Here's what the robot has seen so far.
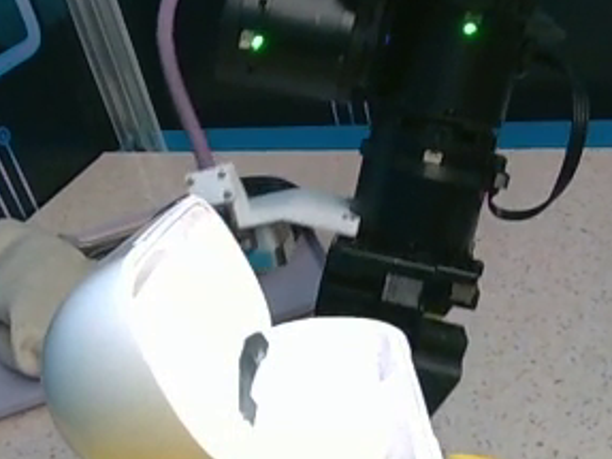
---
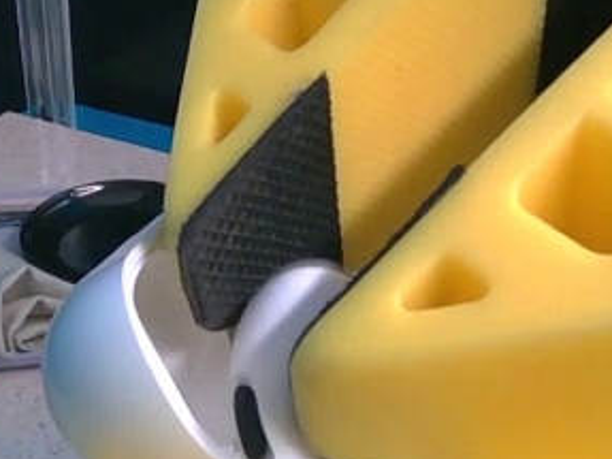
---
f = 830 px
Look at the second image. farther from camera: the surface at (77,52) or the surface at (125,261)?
The surface at (77,52).
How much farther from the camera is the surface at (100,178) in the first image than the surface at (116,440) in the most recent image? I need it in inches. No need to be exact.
32 inches.
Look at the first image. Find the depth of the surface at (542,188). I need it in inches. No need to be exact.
27 inches.
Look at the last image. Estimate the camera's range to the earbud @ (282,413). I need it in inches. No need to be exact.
3 inches.
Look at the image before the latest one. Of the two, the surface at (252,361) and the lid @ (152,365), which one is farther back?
The surface at (252,361).
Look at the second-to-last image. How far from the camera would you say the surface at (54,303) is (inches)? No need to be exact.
25 inches.
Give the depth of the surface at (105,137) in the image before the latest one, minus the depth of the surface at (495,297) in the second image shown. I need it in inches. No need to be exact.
35 inches.
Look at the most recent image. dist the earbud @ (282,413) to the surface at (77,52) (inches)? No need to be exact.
35 inches.
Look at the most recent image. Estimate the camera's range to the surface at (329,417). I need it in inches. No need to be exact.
3 inches.
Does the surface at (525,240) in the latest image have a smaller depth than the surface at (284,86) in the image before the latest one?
Yes.
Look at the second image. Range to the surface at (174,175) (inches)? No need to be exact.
3 inches.
